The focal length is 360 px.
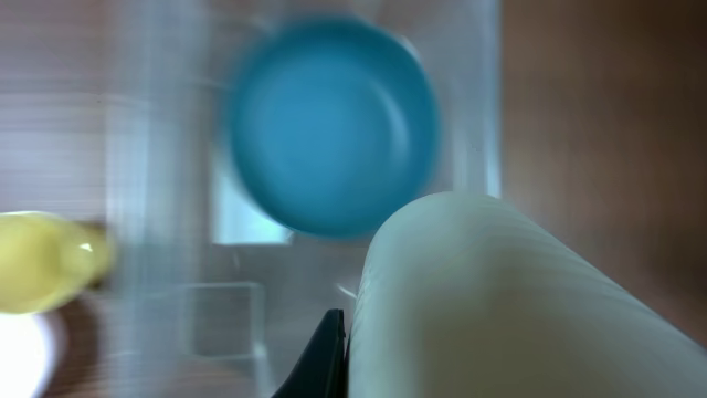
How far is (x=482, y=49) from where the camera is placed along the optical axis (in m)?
0.447

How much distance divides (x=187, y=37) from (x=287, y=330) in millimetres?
320

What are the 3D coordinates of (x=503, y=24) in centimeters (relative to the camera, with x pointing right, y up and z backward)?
(19.0, 22.4, -45.7)

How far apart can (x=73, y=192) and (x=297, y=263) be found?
0.223 metres

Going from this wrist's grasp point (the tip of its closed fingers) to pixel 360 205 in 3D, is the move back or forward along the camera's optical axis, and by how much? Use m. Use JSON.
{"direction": "forward", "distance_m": 0.270}

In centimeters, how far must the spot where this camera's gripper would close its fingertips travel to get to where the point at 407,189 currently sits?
27.2

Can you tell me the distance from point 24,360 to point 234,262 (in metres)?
0.188

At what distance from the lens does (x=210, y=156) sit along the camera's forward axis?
0.365m

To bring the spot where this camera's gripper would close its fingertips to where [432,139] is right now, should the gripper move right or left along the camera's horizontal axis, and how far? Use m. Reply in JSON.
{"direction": "right", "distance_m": 0.076}

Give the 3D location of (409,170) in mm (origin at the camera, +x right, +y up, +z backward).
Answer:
(54, 29, -360)

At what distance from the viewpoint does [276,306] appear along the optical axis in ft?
1.222

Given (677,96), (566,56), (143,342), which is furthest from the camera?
(677,96)

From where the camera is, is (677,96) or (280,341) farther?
(677,96)

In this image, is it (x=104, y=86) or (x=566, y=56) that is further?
(x=566, y=56)

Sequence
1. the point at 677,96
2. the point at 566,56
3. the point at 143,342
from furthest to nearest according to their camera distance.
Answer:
1. the point at 677,96
2. the point at 566,56
3. the point at 143,342

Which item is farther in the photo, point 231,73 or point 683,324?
point 683,324

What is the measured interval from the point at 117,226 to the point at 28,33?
198 millimetres

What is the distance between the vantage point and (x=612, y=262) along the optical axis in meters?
0.476

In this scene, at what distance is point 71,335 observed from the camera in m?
0.328

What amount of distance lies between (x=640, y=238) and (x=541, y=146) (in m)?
0.198

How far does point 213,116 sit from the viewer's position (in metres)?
0.368

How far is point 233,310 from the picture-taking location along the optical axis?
1.189 feet

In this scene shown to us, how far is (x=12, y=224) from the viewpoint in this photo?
0.815 feet

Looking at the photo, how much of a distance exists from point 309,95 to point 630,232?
465 mm

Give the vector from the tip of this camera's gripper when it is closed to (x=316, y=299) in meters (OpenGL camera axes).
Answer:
(-0.040, -0.072, -0.287)

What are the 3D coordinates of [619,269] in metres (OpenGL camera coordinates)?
(0.355, -0.093, -0.478)

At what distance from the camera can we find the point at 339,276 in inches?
15.33
